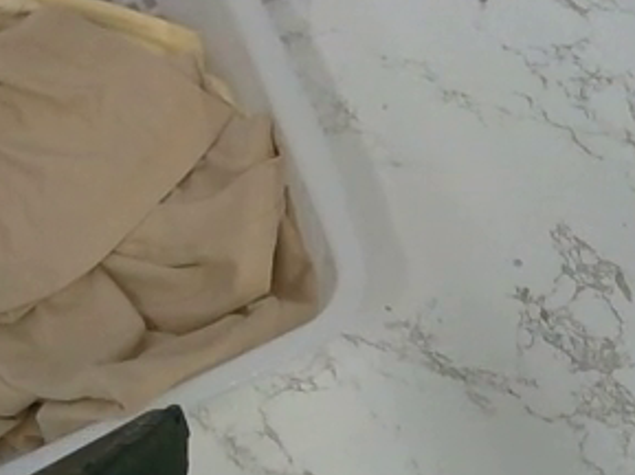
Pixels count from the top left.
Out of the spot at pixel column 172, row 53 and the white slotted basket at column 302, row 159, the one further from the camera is the spot at pixel column 172, row 53.
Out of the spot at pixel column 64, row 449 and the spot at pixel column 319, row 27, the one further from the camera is the spot at pixel column 319, row 27.
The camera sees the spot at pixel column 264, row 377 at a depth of 50 cm.
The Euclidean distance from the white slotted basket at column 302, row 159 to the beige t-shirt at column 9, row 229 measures 17 cm.
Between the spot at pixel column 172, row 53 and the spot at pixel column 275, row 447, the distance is 23 cm.
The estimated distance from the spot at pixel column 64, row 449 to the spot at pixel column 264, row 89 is 20 cm.
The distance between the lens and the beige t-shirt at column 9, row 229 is 49 cm.
